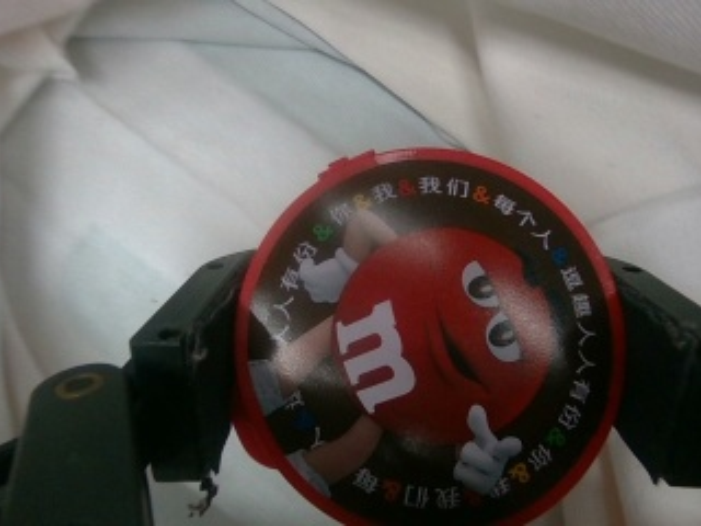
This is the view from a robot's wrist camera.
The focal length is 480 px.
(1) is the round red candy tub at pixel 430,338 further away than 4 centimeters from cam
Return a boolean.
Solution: true
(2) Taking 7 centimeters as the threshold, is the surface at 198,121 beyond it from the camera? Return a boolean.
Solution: true
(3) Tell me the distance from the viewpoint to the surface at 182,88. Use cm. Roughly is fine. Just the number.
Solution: 16
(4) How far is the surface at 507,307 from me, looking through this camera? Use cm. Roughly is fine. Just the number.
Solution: 8
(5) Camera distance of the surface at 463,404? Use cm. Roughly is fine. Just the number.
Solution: 8
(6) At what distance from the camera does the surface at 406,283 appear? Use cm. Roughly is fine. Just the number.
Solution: 8
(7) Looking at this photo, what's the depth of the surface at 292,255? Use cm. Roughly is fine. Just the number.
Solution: 8
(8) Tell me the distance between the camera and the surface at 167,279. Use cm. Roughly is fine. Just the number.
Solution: 16
